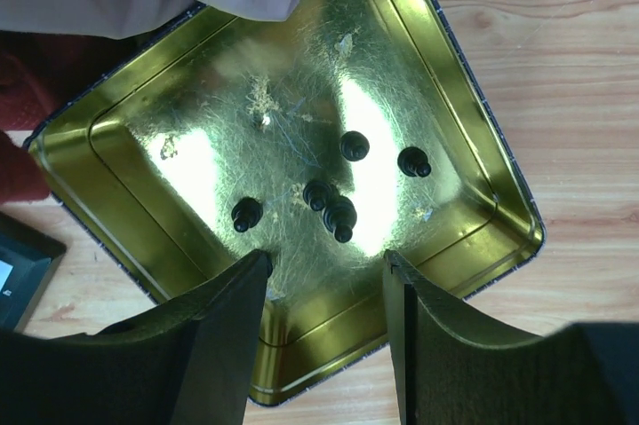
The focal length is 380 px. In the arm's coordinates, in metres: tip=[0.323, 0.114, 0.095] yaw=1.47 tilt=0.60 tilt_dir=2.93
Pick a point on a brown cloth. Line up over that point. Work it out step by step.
Brown cloth: pixel (30, 70)
Where the gripper would land: (320, 213)
Offset right in the picture ≈ -0.113 m
Offset up in the picture ≈ 0.072 m
Picture right, in the arm's axes = (cos(yaw), sin(yaw)) = (cos(1.47), sin(1.47)) = (0.101, 0.995)
Picture up, in the arm's axes = (-sin(yaw), cos(yaw)) = (-0.995, 0.101)
Move = offset right · picture right + offset up · picture up = -0.113 · (0.101, 0.995) + 0.072 · (-0.995, 0.101) = (-0.083, -0.105) m
Goal = tip + move = (0.323, 0.114) + (-0.083, -0.105) = (0.240, 0.009) m
Length of the move = √((-0.083)² + (-0.105)²) = 0.134 m
Lined up already (within 0.02 m)? 0.134 ≥ 0.02, so no
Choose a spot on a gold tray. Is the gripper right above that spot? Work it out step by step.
Gold tray: pixel (211, 123)
Where the gripper would land: (320, 213)
Offset right in the picture ≈ -0.056 m
Offset up in the picture ≈ 0.050 m
Picture right, in the arm's axes = (cos(yaw), sin(yaw)) = (cos(1.47), sin(1.47)) = (0.101, 0.995)
Picture up, in the arm's axes = (-sin(yaw), cos(yaw)) = (-0.995, 0.101)
Move = offset right · picture right + offset up · picture up = -0.056 · (0.101, 0.995) + 0.050 · (-0.995, 0.101) = (-0.055, -0.051) m
Goal = tip + move = (0.323, 0.114) + (-0.055, -0.051) = (0.268, 0.063) m
Length of the move = √((-0.055)² + (-0.051)²) = 0.075 m
Lined up (within 0.02 m)? 0.075 ≥ 0.02, so no
